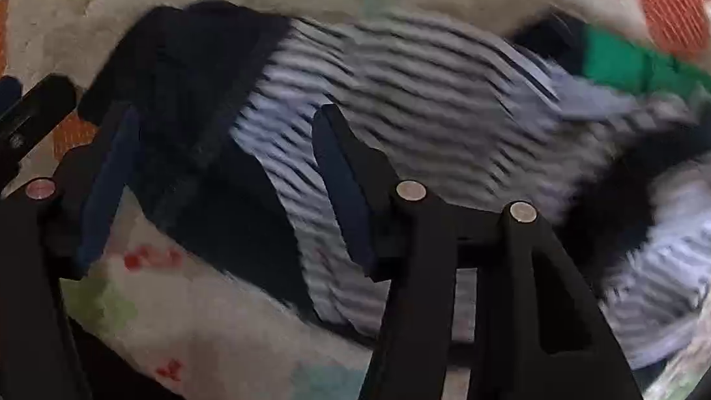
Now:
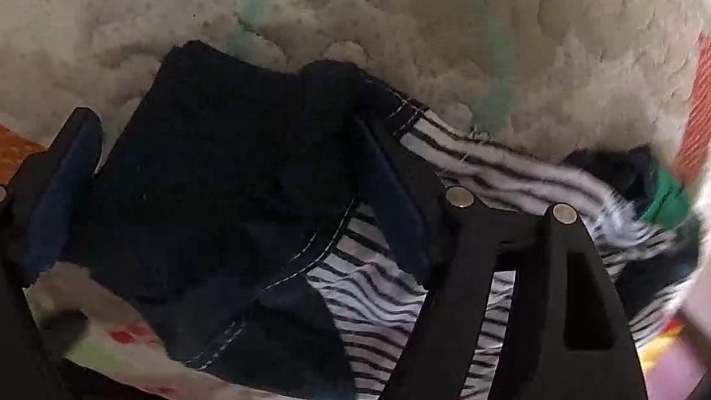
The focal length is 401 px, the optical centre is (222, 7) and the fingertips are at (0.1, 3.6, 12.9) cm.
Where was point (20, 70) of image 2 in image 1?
[95, 52]
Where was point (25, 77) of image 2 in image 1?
[99, 56]
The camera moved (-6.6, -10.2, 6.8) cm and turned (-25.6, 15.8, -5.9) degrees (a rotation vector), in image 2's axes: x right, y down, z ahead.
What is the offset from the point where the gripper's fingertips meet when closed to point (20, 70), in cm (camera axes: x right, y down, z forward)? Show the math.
In image 1: (95, 52)
Lens distortion: large, but it has little effect on this depth
Corrected for the turn = (95, 52) rotated by (25.6, -15.8, 5.9) degrees = (-52, -164)
Disparity in y = -164 − 70 = -234 px
Pixels from centre = -164 − 7 = -171 px
Depth = (focal length × move down − pixels from centre × move ahead) ÷ disparity = (401 × (-10.2) − (-171) × 6.8) ÷ (-234) = (-4090.2 − (-1162.8)) ÷ (-234) = -2927.4 ÷ (-234) = 12.5 cm
Right of the camera ≈ -7.0 cm
Down from the camera ≈ 2.2 cm
Offset = (right, down, depth) − fingertips = (-7.0, 2.2, 12.5) − (0.1, 3.6, 12.9) = (-7.1, -1.4, -0.4) cm
Is that point where the fingertips would close? no
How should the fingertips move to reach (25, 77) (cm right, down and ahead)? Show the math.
In image 1: (99, 56)
Lens distortion: large, but it has little effect on this depth
Corrected for the turn = (99, 56) rotated by (25.6, -15.8, 5.9) degrees = (-46, -158)
Disparity in y = -158 − 77 = -235 px
Pixels from centre = -158 − 7 = -165 px
Depth = (focal length × move down − pixels from centre × move ahead) ÷ disparity = (401 × (-10.2) − (-165) × 6.8) ÷ (-235) = (-4090.2 − (-1122)) ÷ (-235) = -2968.2 ÷ (-235) = 12.6 cm
Right of the camera ≈ -6.8 cm
Down from the camera ≈ 2.5 cm
Offset = (right, down, depth) − fingertips = (-6.8, 2.5, 12.6) − (0.1, 3.6, 12.9) = (-6.9, -1.1, -0.3) cm
Is that point where the fingertips would close? no
